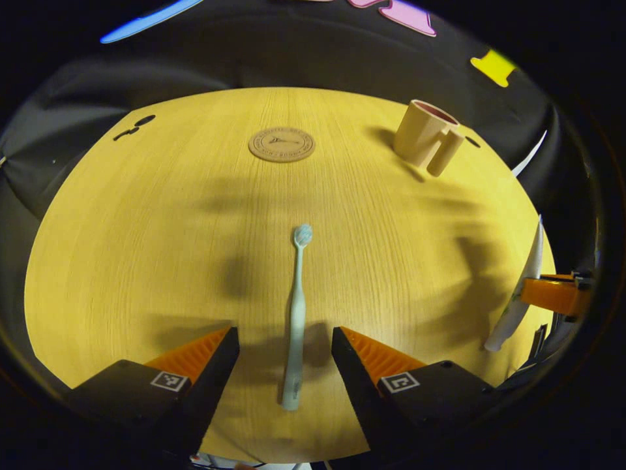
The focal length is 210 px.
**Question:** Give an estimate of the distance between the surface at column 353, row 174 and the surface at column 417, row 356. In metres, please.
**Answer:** About 0.237 metres.

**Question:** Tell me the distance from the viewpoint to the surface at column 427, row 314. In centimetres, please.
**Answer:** Looks like 16.7 centimetres.

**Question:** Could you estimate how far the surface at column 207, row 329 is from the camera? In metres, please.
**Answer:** Depth: 0.133 metres.

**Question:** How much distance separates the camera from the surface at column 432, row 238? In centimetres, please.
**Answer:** The surface at column 432, row 238 sits about 21.4 centimetres away.

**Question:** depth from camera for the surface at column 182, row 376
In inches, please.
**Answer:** It's about 2.2 inches away.

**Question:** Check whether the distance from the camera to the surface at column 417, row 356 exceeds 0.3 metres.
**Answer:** No

